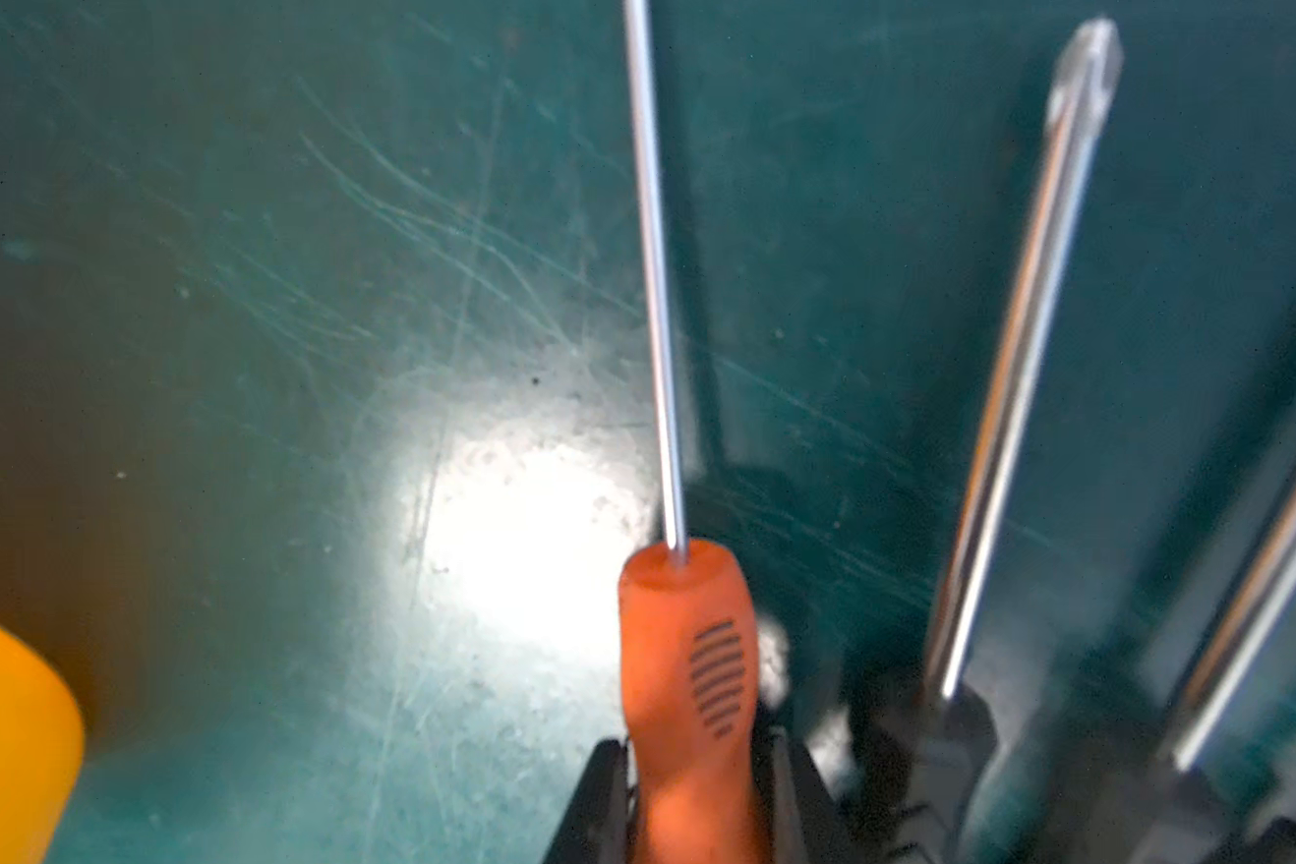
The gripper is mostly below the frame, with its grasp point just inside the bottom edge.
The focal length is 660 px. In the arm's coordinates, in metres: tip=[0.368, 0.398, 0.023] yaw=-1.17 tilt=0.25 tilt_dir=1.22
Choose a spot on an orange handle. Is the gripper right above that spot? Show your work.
Orange handle: pixel (698, 853)
Spot straight below the gripper: (674, 809)
Offset right in the picture ≈ 0.006 m
Offset up in the picture ≈ 0.006 m (as if seen from straight overhead; perspective puts the point's pixel below the landing spot)
Picture right, in the arm's axes = (cos(yaw), sin(yaw)) = (cos(-1.17), sin(-1.17)) = (0.390, -0.921)
Picture up, in the arm's axes = (-sin(yaw), cos(yaw)) = (0.921, 0.390)
Move = offset right × picture right + offset up × picture up = 0.006 × (0.390, -0.921) + 0.006 × (0.921, 0.390) = (0.008, -0.003) m
Target = tip + move = (0.368, 0.398) + (0.008, -0.003) = (0.376, 0.395) m
Distance to move = √(0.008² + (-0.003)²) = 0.009 m
Lined up (within 0.02 m)? 0.009 < 0.02, so yes
